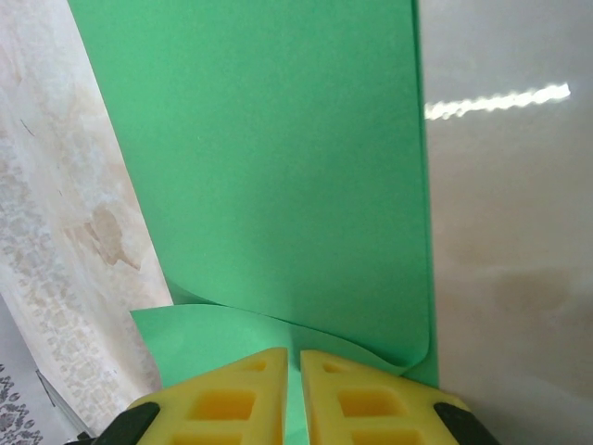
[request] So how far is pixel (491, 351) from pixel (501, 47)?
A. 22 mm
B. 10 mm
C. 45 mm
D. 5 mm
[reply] C.
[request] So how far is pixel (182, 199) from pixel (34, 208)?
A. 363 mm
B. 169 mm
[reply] B.
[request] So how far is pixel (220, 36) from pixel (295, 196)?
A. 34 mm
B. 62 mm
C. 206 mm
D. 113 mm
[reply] A.
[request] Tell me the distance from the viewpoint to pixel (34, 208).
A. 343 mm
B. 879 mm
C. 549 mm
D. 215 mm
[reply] D.
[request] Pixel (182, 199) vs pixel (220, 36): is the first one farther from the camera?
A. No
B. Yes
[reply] B.
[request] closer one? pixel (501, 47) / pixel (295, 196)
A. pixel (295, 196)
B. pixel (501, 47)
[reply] B.
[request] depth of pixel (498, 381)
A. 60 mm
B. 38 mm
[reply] A.
